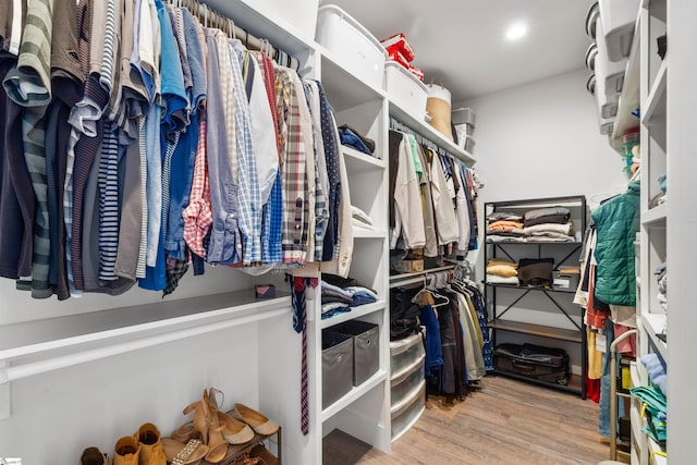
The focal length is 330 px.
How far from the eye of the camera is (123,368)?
1177mm

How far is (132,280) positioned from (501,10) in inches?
92.1

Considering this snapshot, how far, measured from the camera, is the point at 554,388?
8.20ft

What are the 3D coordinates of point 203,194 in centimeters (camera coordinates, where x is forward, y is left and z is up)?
(86, 38, 10)

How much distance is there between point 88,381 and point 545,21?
2972mm

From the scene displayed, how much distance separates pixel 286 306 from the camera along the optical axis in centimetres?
135

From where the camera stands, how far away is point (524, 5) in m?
1.91

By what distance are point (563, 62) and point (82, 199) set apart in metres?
3.22

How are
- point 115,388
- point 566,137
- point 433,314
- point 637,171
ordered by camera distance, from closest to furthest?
point 115,388 < point 637,171 < point 433,314 < point 566,137

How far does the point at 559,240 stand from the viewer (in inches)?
98.5

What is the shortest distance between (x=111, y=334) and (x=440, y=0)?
7.23ft

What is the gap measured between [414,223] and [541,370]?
1690 mm

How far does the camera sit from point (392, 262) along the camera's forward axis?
2.22 metres

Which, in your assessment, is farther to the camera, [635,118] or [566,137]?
[566,137]

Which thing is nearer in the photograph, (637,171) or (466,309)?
(637,171)

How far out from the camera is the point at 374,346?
5.74 ft

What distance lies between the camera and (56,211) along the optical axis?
69 centimetres

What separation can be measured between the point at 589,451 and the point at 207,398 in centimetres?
204

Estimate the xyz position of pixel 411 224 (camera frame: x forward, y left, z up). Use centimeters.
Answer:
(194, -37, 5)

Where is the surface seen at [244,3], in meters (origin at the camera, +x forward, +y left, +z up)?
(1.08, 0.34, 0.76)

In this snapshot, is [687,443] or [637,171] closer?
[687,443]

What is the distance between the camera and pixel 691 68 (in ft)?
1.96

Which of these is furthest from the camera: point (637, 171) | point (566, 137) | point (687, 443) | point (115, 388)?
point (566, 137)
